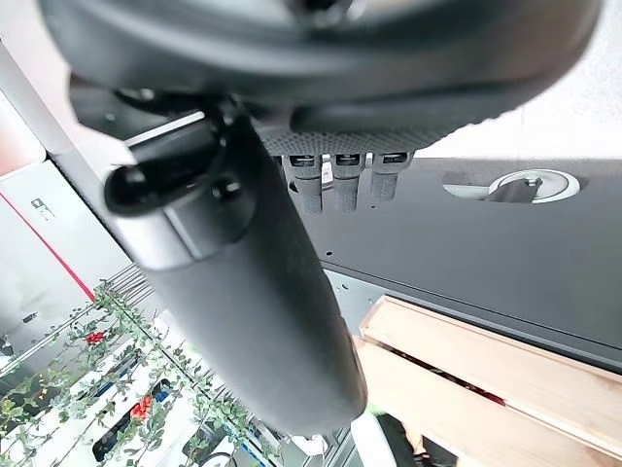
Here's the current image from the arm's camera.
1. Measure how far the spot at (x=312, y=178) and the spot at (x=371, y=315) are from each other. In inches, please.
roughly 12.9in
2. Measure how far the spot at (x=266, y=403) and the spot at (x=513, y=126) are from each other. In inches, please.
roughly 26.1in
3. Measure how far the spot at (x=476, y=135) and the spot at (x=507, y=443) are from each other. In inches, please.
roughly 21.4in
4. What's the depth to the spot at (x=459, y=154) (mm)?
Depth: 635mm.
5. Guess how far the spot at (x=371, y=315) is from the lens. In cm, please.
The camera is 42.7cm from the spot at (x=371, y=315).
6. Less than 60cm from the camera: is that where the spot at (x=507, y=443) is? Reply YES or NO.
YES
